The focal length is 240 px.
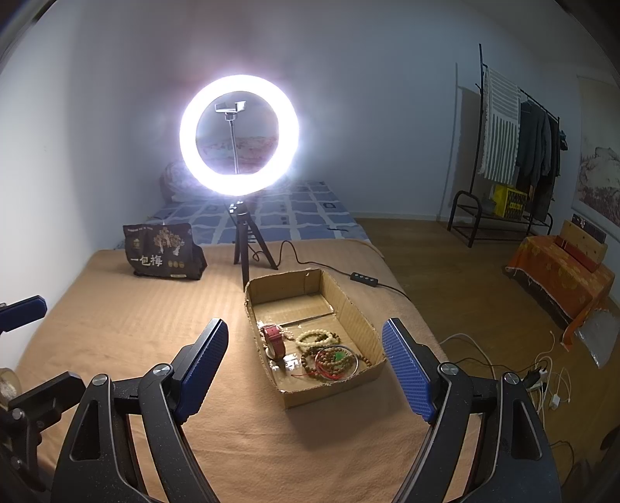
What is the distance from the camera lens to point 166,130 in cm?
107.8

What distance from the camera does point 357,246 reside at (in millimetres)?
752

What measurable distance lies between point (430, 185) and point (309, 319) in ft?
6.229

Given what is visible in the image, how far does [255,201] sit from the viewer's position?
3.868 feet

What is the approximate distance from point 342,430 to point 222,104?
607 millimetres

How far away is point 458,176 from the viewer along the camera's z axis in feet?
5.810

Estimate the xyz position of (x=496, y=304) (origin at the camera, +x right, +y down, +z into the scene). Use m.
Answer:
(1.007, 0.250, 0.941)

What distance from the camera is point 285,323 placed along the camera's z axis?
0.439 meters

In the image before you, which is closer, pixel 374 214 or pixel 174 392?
pixel 174 392

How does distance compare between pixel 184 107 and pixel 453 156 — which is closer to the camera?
pixel 184 107

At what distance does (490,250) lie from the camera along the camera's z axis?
4.846 feet

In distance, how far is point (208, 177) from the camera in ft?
1.536

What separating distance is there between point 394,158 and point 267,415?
6.184 ft

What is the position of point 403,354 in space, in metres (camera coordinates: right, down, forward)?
(0.042, 0.042, 0.090)

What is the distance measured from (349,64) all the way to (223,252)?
1596mm

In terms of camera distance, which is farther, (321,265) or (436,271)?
(436,271)

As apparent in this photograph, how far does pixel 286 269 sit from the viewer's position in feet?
2.037
